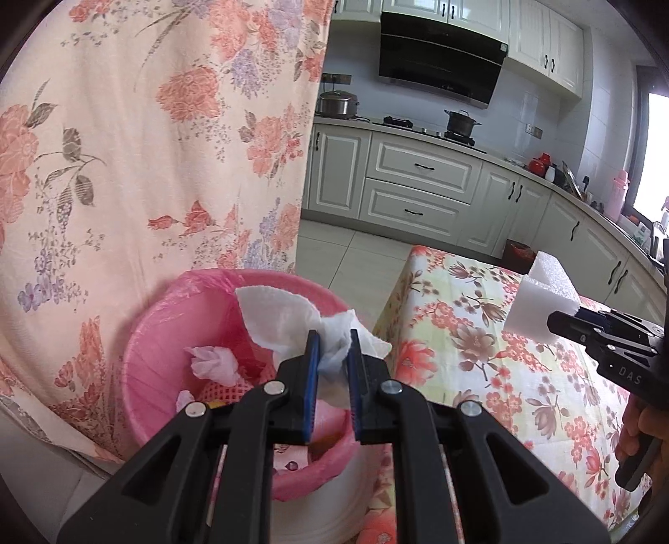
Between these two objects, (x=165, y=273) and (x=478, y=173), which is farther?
(x=478, y=173)

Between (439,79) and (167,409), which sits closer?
(167,409)

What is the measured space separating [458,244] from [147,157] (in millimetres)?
1848

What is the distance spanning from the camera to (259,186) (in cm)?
42.5

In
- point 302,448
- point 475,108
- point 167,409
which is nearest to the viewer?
point 167,409

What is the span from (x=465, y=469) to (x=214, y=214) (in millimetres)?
350

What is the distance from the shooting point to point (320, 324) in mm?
121

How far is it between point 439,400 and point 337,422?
12.0 centimetres

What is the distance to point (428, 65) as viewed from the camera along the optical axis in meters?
1.321

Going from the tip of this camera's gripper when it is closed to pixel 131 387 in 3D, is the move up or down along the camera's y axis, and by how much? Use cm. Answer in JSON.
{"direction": "down", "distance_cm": 6.1}

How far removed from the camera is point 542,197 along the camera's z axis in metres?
1.284

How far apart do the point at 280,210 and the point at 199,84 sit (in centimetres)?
35.0

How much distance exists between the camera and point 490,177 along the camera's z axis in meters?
1.361

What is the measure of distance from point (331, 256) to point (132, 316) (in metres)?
1.397

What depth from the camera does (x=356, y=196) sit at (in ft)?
5.634

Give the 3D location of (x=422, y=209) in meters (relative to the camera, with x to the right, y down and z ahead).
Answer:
(0.607, -0.443, 1.632)

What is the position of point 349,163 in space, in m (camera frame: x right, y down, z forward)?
(0.108, -0.740, 1.599)

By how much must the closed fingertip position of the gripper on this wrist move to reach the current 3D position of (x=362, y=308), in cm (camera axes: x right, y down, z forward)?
(14.5, 12.6, 113.6)

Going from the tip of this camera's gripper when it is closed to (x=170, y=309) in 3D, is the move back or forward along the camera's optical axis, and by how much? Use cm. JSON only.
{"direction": "forward", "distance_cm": 10.9}

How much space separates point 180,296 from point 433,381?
309 mm

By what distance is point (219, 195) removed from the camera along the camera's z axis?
306mm

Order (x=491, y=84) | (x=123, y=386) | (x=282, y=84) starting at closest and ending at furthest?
(x=123, y=386)
(x=282, y=84)
(x=491, y=84)

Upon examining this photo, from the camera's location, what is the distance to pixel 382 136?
143.9 centimetres

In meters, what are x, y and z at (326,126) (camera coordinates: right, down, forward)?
(-0.043, -0.974, 1.485)

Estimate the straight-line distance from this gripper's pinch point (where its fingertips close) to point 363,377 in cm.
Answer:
5.0

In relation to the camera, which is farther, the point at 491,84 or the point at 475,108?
the point at 475,108

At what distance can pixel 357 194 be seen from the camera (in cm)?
170.7
